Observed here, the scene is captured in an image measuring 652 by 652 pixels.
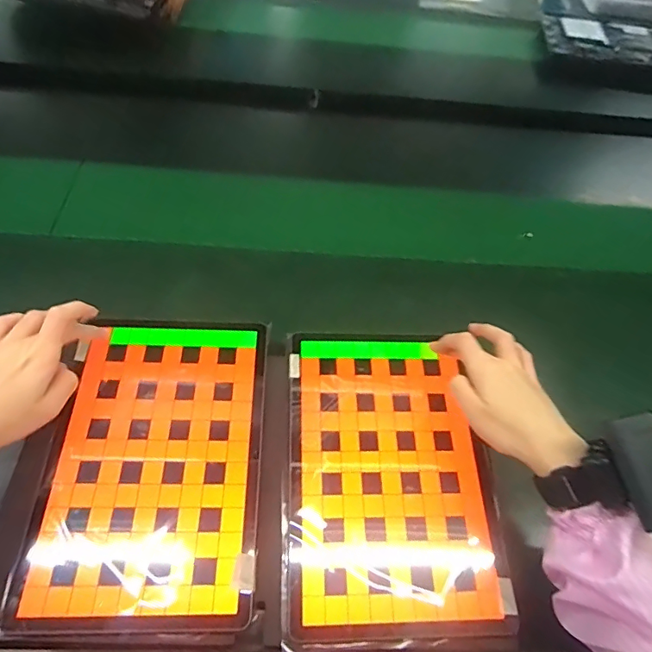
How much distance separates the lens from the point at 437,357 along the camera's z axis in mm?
458

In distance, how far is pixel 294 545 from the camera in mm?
361

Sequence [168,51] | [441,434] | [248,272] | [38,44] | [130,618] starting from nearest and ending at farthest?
[130,618] → [441,434] → [248,272] → [38,44] → [168,51]

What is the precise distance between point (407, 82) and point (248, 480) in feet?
2.87

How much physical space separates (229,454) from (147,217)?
0.35 meters

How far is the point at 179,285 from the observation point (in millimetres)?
555

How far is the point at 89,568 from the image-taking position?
342 millimetres

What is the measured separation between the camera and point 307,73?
1.01 metres

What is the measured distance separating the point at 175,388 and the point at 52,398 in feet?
0.30

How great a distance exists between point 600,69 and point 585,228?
0.39 m

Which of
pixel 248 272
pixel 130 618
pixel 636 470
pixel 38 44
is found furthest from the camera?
pixel 38 44

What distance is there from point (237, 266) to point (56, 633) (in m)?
0.36

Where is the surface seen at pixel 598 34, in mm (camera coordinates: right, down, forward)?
(467, -497, 867)

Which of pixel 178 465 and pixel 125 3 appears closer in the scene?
pixel 178 465

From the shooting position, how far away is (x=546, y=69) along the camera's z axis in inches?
34.40

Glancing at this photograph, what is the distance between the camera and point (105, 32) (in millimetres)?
804

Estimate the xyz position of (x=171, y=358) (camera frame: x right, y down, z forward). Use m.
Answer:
(-0.138, 0.030, 0.438)

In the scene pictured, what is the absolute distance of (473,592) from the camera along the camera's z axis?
352mm

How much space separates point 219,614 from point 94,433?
0.569ft

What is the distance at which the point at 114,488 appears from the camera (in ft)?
1.23

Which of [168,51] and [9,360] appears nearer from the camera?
[9,360]

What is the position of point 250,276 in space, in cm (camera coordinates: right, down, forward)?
(-8.3, -5.3, 54.6)

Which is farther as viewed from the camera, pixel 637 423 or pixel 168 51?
pixel 168 51
